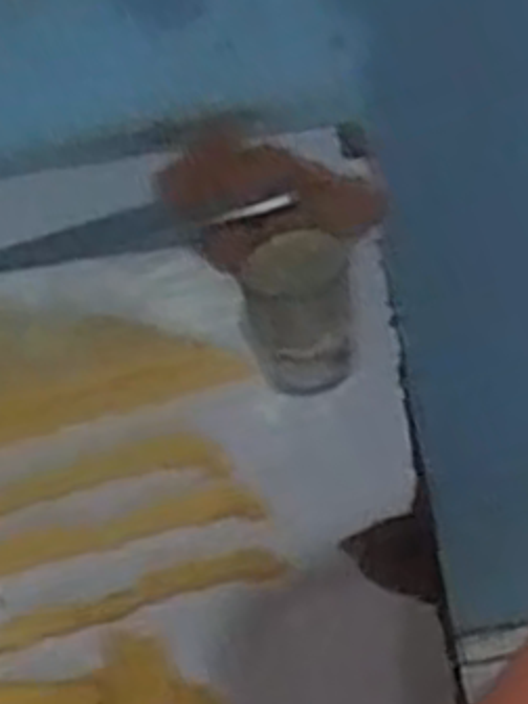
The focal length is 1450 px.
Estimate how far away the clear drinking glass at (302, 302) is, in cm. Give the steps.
Endpoints: (296, 229), (295, 396)
Actual size ≈ 11.5 cm
Size in pixels = sqrt((296 - 295)^2 + (396 - 229)^2) = 167 px
Distance = focal length * actual size / size in pixels = 1450 * 11.5 / 167 = 99.9 cm
